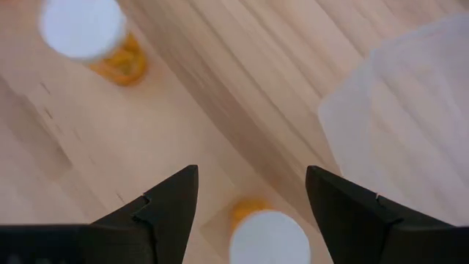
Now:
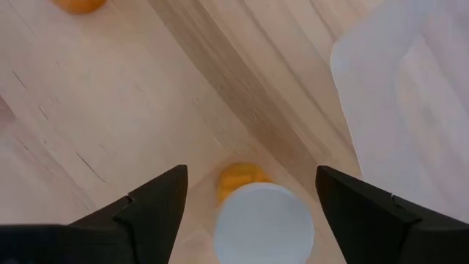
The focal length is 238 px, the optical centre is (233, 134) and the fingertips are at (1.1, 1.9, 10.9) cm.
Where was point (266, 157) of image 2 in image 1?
[269, 191]
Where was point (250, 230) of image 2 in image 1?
[257, 248]
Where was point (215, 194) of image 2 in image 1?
[228, 225]
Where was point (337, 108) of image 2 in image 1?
[326, 148]
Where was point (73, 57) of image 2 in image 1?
[118, 117]
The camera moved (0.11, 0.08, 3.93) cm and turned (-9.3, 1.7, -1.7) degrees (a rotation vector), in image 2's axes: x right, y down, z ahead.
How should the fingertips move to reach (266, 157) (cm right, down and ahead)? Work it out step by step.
Same point in image 1: (269, 191)
Lens distortion: small
With the camera's turn undone = (269, 191) rotated by (9.3, -1.7, 1.7) degrees = (260, 152)
Shift in x = 260 - 266 = -6 px, too small to triangulate
Depth by eye ≈ 16.8 cm
Right of the camera = (x - centre x) * depth / focal length = (266 - 233) * 16.8 / 238 = 2.3 cm
Down from the camera = (y - centre y) * depth / focal length = (157 - 134) * 16.8 / 238 = 1.6 cm
Offset = (right, down, depth) - fingertips = (2.3, 1.6, 16.8) - (1.1, 1.9, 10.9) = (1.2, -0.3, 5.9) cm
If I closed now, would that point be between the fingertips? no
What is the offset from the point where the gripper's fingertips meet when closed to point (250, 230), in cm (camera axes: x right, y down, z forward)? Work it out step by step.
Same point in image 1: (257, 248)
Lens distortion: small
With the camera's turn undone = (257, 248) rotated by (9.3, -1.7, 1.7) degrees = (246, 204)
Shift in y = 204 - 230 = -26 px
Pixels from centre = 204 - 134 = 70 px
Depth = (focal length * move down - pixels from centre * move ahead) / shift = (238 * 0.08 - 70 * 3.93) / (-26) = (19.04 - 275.1) / (-26) = -256.06 / (-26) = 9.8 cm
Right of the camera = (x - centre x) * depth / focal length = (250 - 233) * 9.8 / 238 = 0.7 cm
Down from the camera = (y - centre y) * depth / focal length = (230 - 134) * 9.8 / 238 = 4.0 cm
Offset = (right, down, depth) - fingertips = (0.7, 4.0, 9.8) - (1.1, 1.9, 10.9) = (-0.4, 2.1, -1.1) cm
If I closed now, would that point be between the fingertips? maybe
